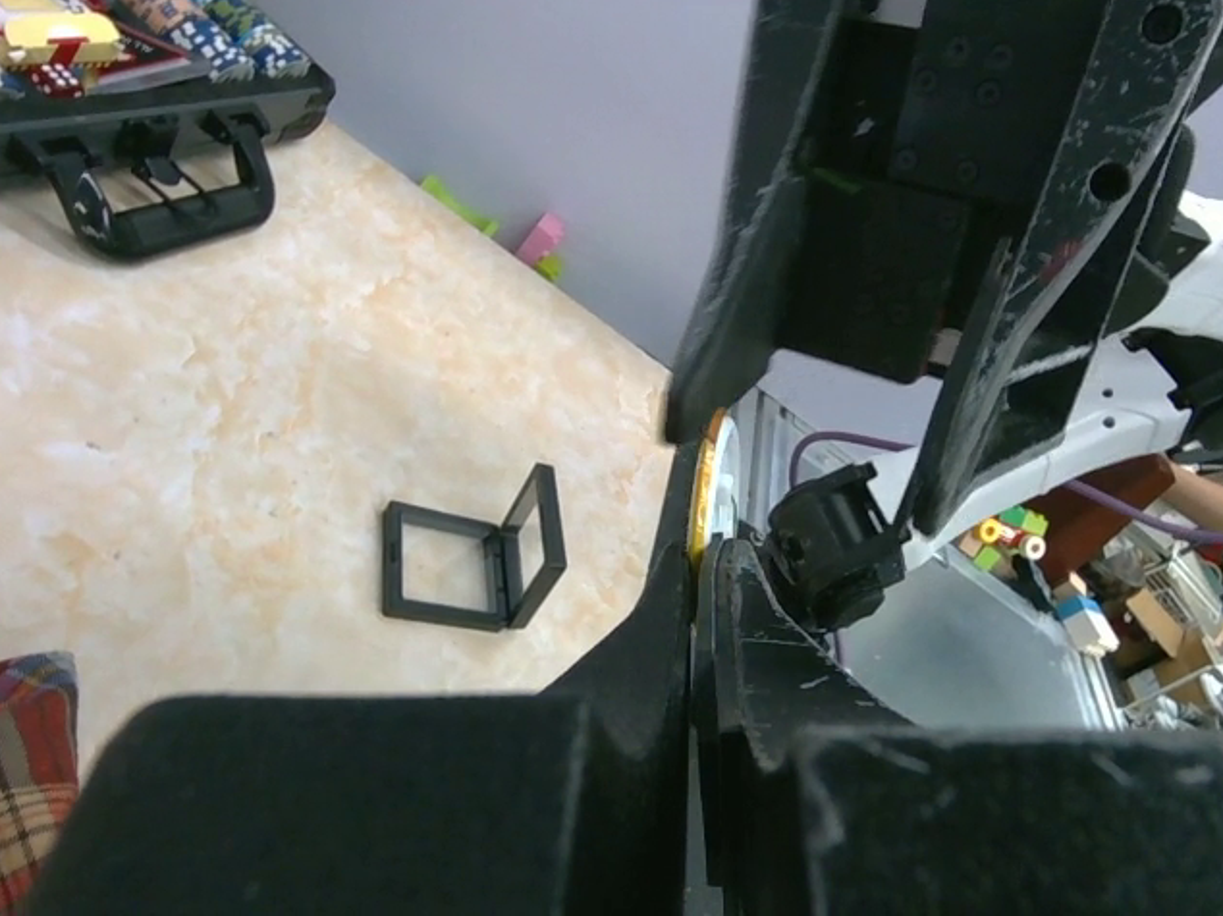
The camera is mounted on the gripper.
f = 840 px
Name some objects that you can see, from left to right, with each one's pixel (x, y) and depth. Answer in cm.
poker chip: [54, 81]; 42.8 cm
poker chip: [201, 37]; 51.5 cm
pink toy block: [546, 234]; 75.2 cm
cardboard box: [1144, 608]; 302.5 cm
cardboard box: [1195, 652]; 288.3 cm

